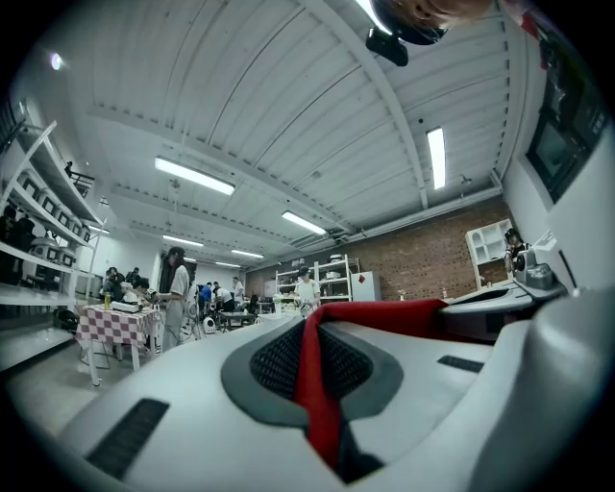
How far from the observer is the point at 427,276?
8.665ft

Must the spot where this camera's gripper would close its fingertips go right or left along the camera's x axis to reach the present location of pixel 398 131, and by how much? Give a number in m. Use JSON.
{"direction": "right", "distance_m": 1.210}

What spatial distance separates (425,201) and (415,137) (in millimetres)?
1535

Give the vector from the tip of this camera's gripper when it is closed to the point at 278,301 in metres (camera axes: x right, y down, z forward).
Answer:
(-0.392, 0.732, 1.845)

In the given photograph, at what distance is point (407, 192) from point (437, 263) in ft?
5.522

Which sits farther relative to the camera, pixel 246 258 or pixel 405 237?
pixel 246 258

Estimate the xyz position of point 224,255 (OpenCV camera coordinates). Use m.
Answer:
(-2.937, 0.352, 4.880)

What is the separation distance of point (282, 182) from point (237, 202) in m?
1.134

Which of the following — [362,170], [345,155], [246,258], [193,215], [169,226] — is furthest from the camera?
[246,258]

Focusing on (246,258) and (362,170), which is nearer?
(362,170)

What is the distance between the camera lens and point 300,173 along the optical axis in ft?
7.350

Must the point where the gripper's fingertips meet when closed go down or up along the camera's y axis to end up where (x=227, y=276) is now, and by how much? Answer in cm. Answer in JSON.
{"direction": "down", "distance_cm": 114.8}

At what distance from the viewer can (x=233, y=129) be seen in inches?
55.80

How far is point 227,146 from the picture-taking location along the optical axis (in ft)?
5.362

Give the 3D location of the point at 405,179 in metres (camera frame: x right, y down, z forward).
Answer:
(1.849, -1.235, 2.272)

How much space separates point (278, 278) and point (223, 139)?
14.758ft

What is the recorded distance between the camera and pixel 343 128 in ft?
4.914

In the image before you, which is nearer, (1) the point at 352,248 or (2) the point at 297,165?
(2) the point at 297,165

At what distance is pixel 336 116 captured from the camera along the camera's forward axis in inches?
53.57

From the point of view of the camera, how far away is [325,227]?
13.418 feet

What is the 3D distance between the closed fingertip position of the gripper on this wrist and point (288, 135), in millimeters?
2097

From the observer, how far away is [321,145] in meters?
1.754

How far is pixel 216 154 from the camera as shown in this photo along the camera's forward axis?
1616 mm

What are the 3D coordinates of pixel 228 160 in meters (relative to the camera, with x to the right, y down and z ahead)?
(-1.078, -1.181, 1.730)

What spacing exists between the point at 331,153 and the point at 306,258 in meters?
3.814

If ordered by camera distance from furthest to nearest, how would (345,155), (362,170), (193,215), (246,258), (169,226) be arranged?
(246,258)
(169,226)
(193,215)
(362,170)
(345,155)

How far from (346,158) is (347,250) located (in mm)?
2737
